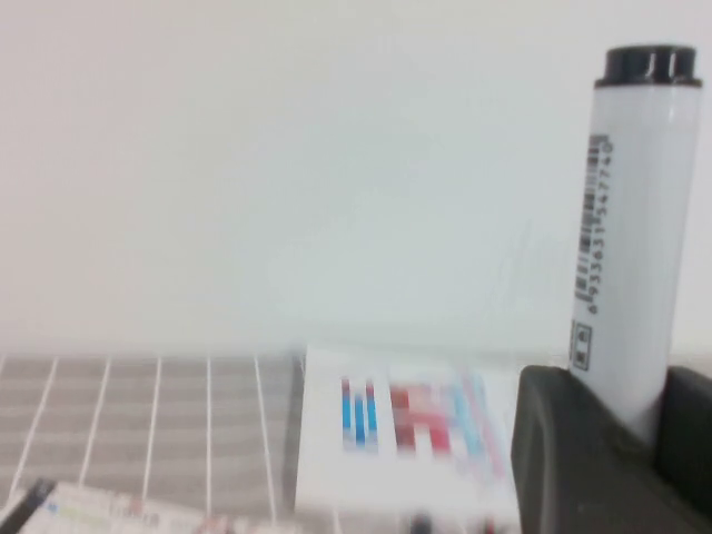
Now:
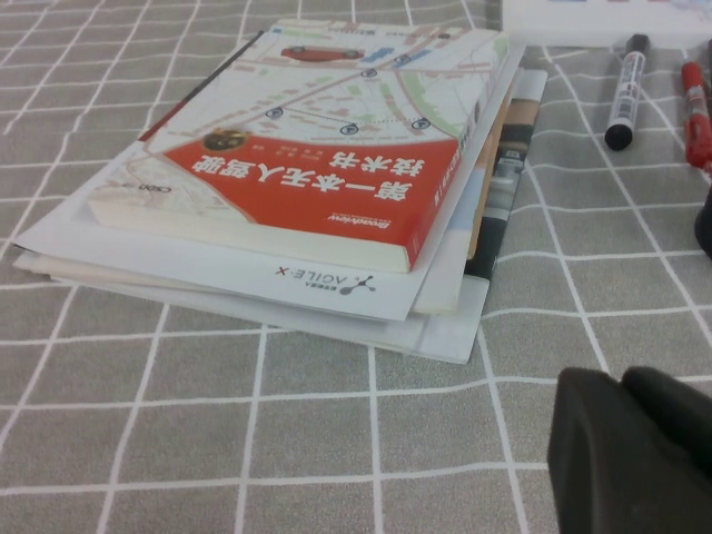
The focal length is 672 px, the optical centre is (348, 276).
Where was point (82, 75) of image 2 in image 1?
out of view
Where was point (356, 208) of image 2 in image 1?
out of view
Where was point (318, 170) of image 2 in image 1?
out of view
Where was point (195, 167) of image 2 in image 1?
out of view
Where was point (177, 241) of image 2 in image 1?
out of view
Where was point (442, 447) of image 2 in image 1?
out of view
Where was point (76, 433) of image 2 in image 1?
out of view
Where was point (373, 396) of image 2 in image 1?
out of view
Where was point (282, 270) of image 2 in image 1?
out of view
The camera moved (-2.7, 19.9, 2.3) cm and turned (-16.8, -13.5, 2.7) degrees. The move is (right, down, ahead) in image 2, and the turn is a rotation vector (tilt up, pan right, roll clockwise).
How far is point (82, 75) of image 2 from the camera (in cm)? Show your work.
Match in image 1: out of view, so can't triangulate
Depth ~ 54.3 cm
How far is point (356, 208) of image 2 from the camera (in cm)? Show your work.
Match in image 1: out of view, so can't triangulate
Depth ~ 32.4 cm
